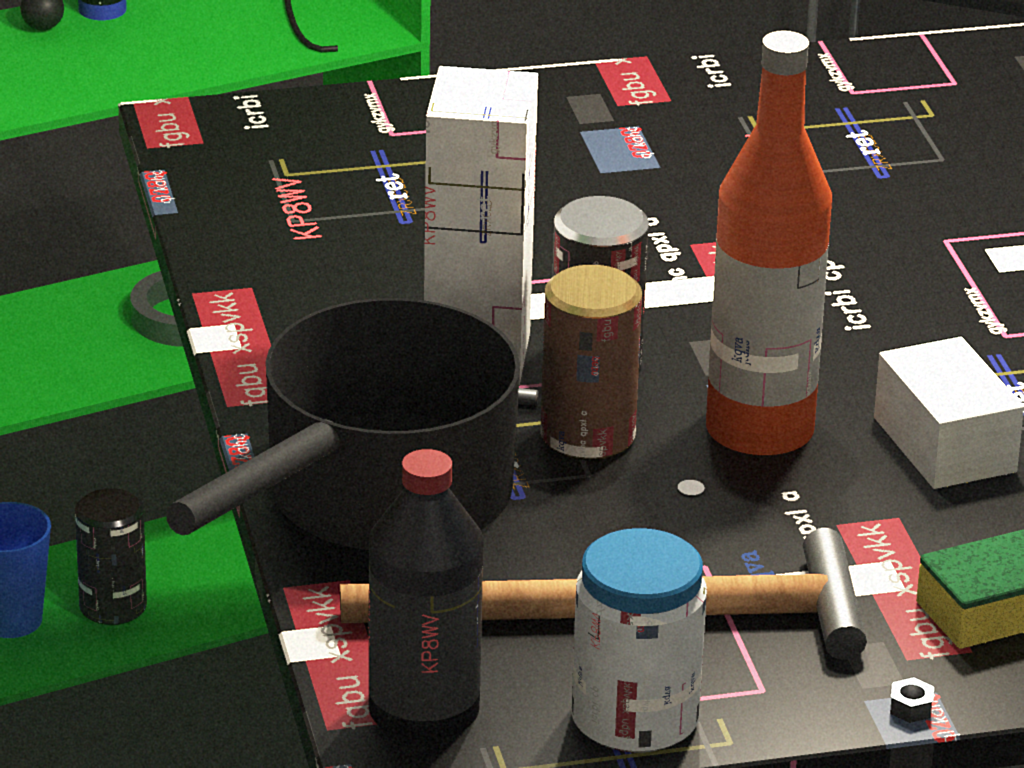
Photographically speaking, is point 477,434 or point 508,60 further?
point 508,60

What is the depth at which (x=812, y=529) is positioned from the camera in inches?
104.83

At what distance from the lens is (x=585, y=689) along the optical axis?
2.440 metres

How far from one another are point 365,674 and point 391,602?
118mm

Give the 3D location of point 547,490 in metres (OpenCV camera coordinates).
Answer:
(0.024, 0.072, 2.695)

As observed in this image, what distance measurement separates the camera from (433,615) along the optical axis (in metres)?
2.408

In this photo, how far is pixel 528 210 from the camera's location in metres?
2.764

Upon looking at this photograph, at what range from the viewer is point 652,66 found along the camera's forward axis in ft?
10.554

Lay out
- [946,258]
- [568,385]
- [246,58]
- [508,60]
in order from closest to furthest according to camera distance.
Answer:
[568,385] → [946,258] → [246,58] → [508,60]

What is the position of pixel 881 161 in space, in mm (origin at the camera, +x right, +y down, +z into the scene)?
(288, -174, 3092)

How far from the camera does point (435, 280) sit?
276.6 centimetres

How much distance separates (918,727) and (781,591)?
0.141 meters

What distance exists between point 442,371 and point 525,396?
2.83 inches

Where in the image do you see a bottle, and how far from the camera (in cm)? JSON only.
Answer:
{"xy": [770, 270], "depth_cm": 265.8}

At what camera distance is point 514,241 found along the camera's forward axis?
2743 millimetres

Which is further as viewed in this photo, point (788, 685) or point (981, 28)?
point (981, 28)

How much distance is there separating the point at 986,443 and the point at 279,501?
1.583ft

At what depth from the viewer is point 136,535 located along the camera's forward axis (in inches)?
150.41

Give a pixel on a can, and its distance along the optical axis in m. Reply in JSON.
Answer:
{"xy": [590, 362], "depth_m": 2.680}
